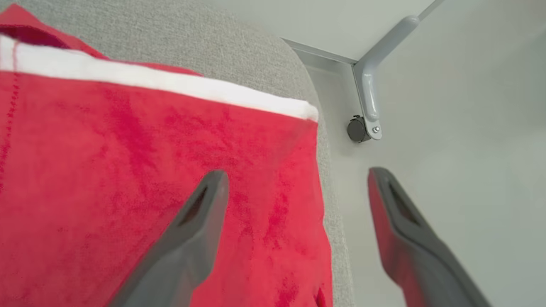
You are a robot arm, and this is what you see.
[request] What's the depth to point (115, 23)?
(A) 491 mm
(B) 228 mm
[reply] (B)
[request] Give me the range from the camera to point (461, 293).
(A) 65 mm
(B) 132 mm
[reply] (A)
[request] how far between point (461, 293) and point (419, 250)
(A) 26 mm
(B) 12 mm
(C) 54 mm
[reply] (B)
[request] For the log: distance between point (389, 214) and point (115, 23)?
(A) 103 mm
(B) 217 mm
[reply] (B)
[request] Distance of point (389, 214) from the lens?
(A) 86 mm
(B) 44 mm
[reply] (A)
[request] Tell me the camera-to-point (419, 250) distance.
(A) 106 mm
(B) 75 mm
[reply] (B)
